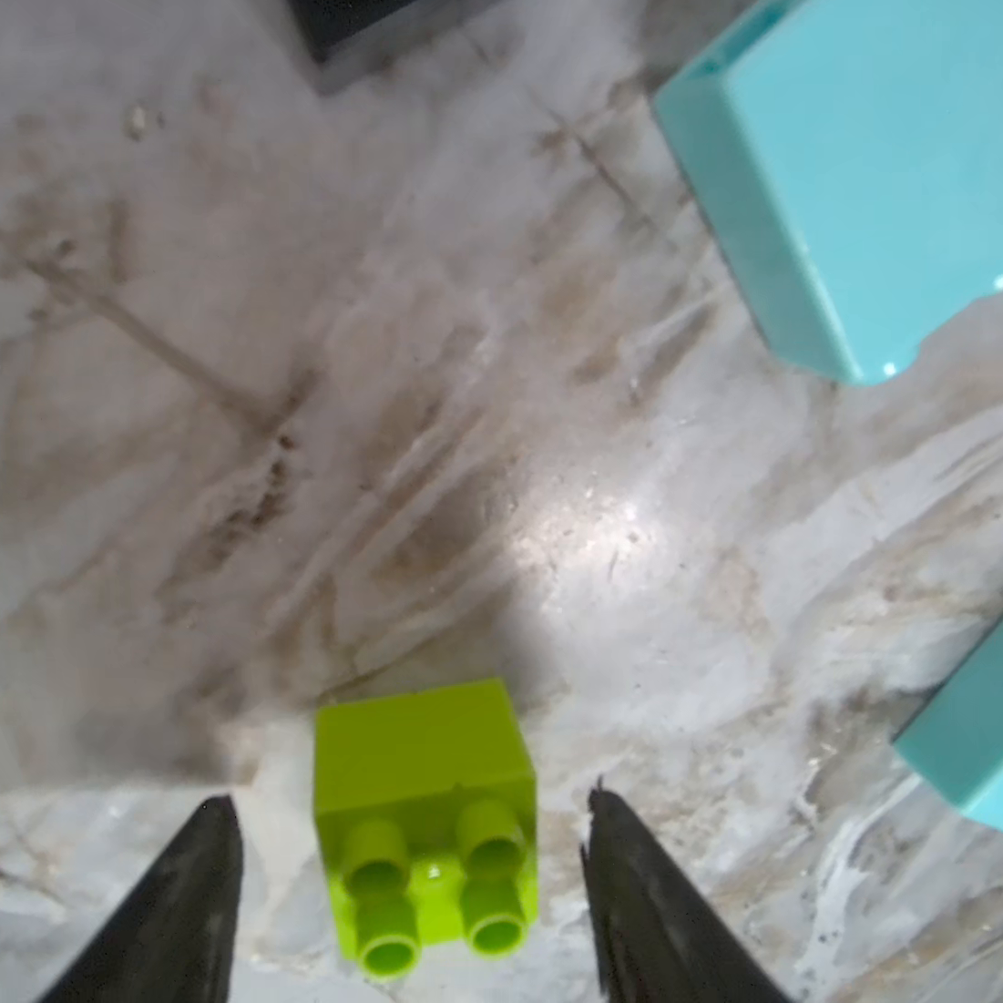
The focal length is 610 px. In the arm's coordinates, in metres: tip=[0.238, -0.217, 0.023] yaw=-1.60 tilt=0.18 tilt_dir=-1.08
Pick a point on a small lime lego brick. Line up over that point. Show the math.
Small lime lego brick: pixel (422, 760)
Going straight down, the gripper lands at: (415, 825)
Offset right in the picture ≈ 0.001 m
Offset up in the picture ≈ 0.013 m
Picture right, in the arm's axes = (cos(yaw), sin(yaw)) = (cos(-1.60), sin(-1.60)) = (-0.029, -1.000)
Picture up, in the arm's axes = (-sin(yaw), cos(yaw)) = (1.000, -0.029)
Move = offset right × picture right + offset up × picture up = 0.001 × (-0.029, -1.000) + 0.013 × (1.000, -0.029) = (0.013, -0.001) m
Goal = tip + move = (0.238, -0.217) + (0.013, -0.001) = (0.251, -0.218) m
Distance to move = √(0.013² + (-0.001)²) = 0.013 m
Lined up to begin with (within 0.02 m)? 0.013 < 0.02, so yes
